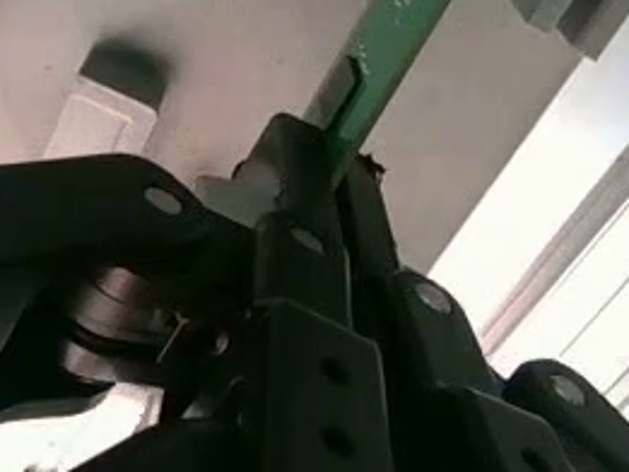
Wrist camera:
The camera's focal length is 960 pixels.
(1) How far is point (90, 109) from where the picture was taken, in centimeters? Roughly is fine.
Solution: Point (90, 109) is at a depth of 19 cm.
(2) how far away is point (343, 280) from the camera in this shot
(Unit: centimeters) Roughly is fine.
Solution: The depth of point (343, 280) is 12 cm.
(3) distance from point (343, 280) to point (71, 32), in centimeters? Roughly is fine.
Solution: Measured in 3D, the distance from point (343, 280) to point (71, 32) is 10 cm.
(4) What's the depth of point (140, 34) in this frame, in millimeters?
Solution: Point (140, 34) is at a depth of 190 mm.
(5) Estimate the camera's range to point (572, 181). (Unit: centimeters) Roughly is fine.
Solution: From the viewpoint of this photo, point (572, 181) is 22 cm away.
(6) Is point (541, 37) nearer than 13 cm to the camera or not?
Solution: no
